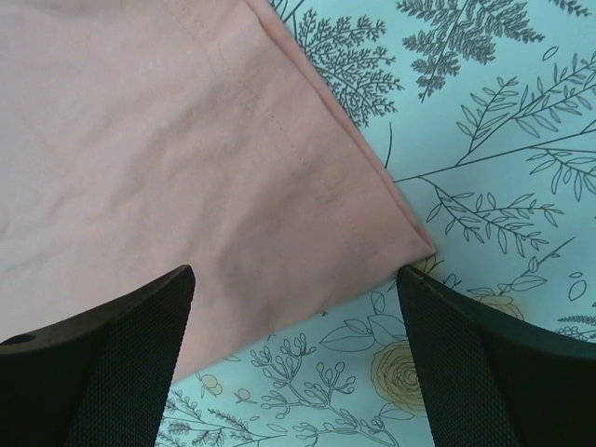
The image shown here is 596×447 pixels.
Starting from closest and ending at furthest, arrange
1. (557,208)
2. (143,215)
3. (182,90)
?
(557,208) → (182,90) → (143,215)

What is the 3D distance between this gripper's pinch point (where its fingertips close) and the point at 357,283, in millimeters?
29

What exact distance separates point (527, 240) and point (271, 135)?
107mm

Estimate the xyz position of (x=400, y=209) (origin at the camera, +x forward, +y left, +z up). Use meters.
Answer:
(0.144, -0.040, 0.007)

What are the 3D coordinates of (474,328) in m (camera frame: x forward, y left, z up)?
(0.085, -0.041, -0.024)

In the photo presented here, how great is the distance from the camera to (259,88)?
0.145m

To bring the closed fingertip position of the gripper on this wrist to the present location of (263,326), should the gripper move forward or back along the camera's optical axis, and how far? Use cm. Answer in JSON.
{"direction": "forward", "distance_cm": 2.9}

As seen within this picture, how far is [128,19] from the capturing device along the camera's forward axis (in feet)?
0.497

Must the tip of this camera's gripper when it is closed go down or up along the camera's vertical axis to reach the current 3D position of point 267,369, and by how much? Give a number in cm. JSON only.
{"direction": "down", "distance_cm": 5.3}

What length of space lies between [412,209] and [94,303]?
0.177 meters

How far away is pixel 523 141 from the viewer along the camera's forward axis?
0.127m

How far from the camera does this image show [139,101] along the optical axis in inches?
6.33

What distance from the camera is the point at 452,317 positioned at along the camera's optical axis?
9.7 cm

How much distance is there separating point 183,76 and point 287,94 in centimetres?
4.6

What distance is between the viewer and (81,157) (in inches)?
6.99

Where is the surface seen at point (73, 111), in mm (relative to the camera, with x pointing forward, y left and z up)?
(171, 107, 55)

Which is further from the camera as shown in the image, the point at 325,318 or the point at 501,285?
the point at 325,318

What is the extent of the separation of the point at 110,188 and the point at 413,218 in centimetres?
14.2

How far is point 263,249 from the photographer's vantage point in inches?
6.52

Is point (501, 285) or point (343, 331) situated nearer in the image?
point (501, 285)

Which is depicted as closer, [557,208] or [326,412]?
[557,208]

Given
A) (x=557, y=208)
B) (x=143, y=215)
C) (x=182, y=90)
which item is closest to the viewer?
(x=557, y=208)

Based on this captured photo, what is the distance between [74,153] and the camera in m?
0.178

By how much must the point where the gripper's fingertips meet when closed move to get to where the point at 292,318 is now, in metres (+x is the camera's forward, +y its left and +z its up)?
(0.023, 0.001, -0.023)

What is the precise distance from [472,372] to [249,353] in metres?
0.123

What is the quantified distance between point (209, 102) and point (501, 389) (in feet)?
0.460

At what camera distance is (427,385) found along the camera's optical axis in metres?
0.116
